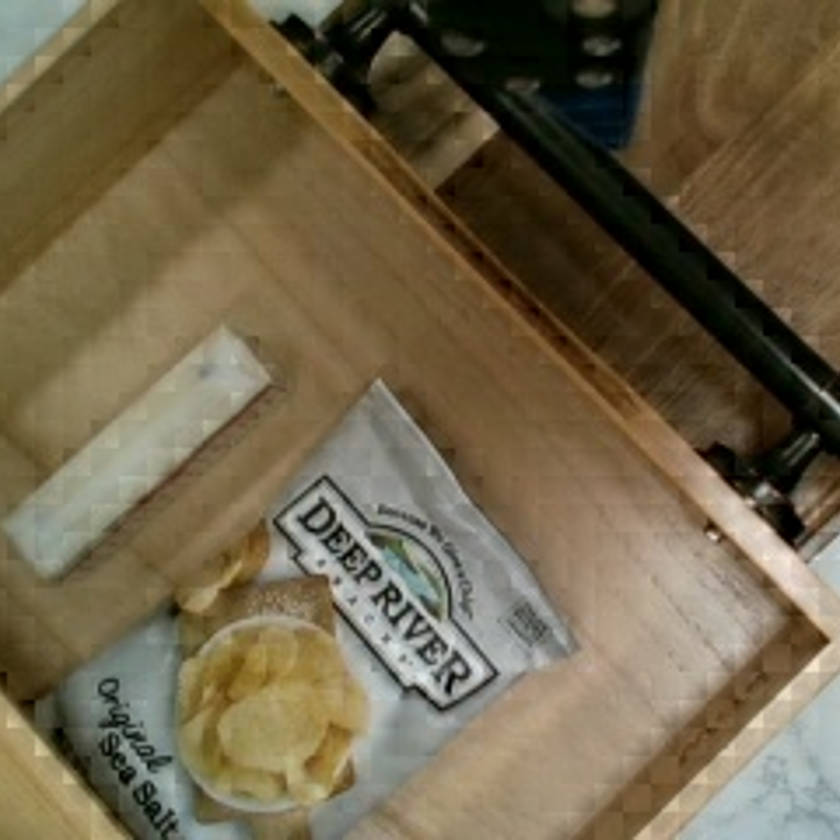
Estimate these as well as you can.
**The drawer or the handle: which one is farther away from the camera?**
In terms of distance to the camera, between the drawer and the handle the larger belongs to the drawer.

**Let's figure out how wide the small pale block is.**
Width-wise, the small pale block comes in at 3 centimeters.

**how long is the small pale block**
The length of the small pale block is about 12 centimeters.

